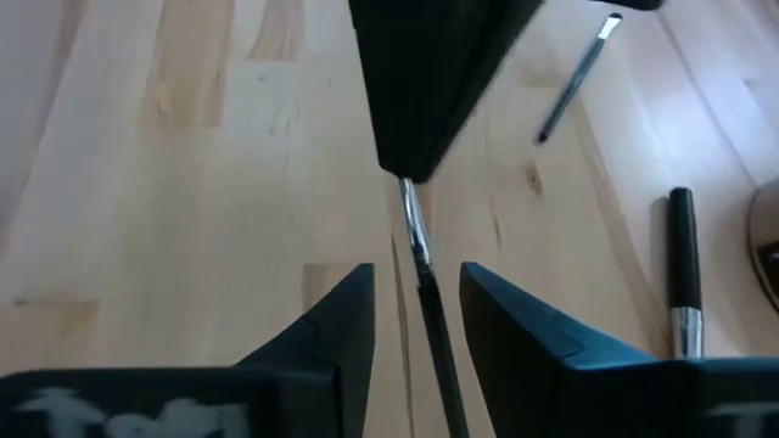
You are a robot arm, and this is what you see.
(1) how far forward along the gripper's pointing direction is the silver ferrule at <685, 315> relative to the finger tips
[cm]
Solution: 6.3
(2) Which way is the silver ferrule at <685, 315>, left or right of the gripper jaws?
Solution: right
